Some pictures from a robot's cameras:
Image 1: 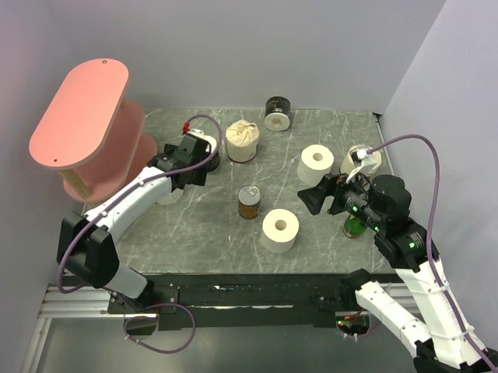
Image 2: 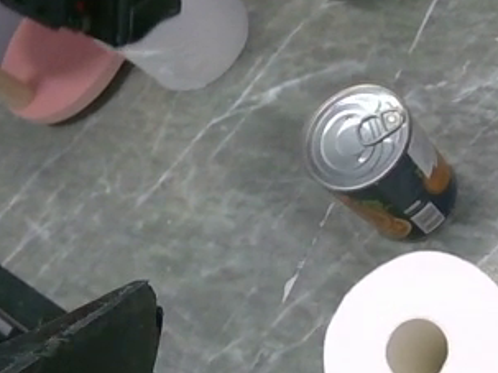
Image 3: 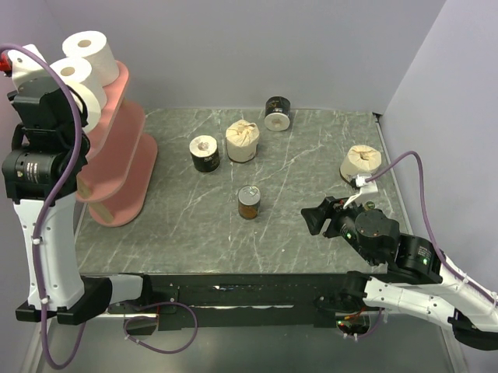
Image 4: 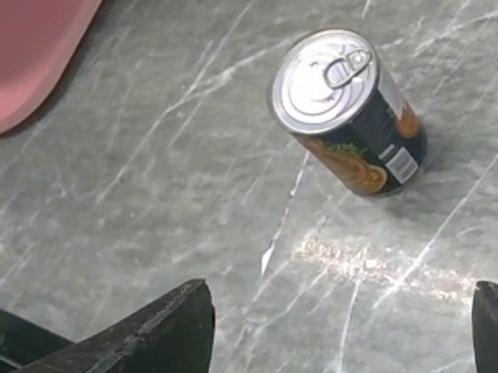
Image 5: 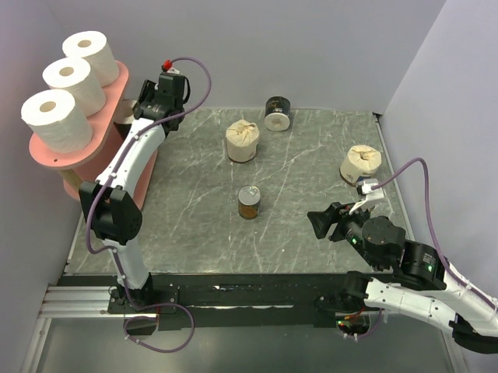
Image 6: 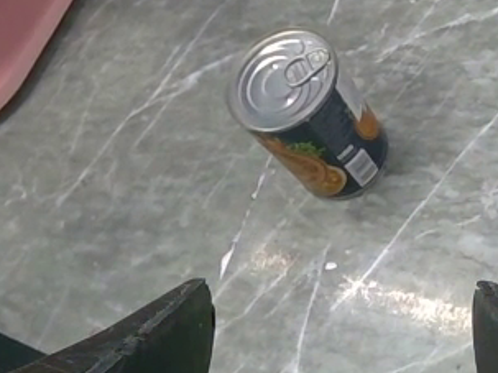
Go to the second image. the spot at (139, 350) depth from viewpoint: 0.141 meters.
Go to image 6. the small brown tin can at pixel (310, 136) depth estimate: 0.395 meters.
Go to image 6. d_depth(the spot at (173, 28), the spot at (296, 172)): 0.200 meters.
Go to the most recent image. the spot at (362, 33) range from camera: 0.527 meters.
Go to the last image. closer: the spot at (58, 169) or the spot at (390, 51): The spot at (390, 51).
